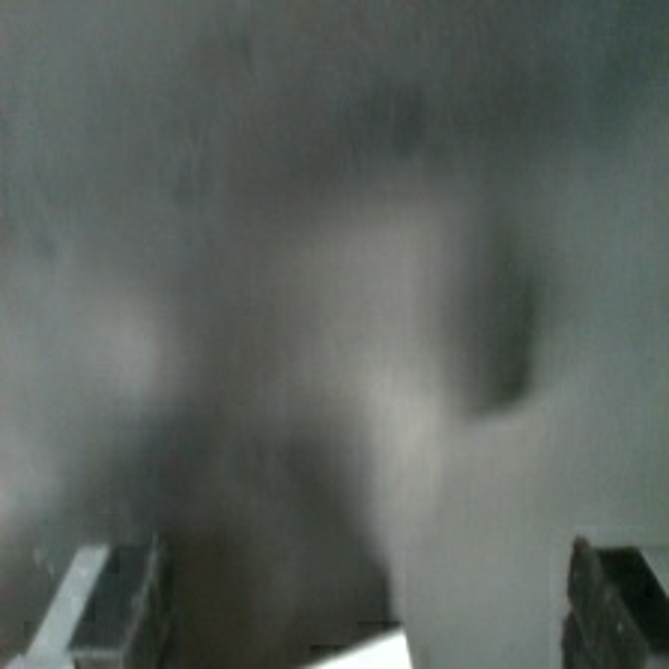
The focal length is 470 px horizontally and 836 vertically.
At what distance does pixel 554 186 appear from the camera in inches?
3.33

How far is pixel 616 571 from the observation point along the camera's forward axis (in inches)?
2.97

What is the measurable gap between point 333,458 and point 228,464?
0.066ft

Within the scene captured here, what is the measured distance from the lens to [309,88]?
74 millimetres

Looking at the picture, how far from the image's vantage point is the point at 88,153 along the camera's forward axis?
0.233 ft

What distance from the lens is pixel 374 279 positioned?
0.275ft

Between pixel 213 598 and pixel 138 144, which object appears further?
pixel 213 598

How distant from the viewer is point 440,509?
0.329 ft

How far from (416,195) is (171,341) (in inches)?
1.75

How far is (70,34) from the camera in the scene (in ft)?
0.22

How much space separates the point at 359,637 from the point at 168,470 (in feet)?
0.16

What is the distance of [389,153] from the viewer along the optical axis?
0.257ft

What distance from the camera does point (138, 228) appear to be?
7.5cm

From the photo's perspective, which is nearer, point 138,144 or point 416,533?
point 138,144

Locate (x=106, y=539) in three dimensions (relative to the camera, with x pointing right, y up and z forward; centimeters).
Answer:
(-4.4, -2.2, 8.9)

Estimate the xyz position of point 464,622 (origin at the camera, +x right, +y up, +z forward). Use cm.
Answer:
(2.9, -3.9, 11.1)

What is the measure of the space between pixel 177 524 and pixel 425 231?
56mm

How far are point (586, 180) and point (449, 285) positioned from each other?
27 mm

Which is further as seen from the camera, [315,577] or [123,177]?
[315,577]

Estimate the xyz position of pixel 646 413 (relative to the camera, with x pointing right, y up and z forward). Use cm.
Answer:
(6.6, -1.0, 10.2)
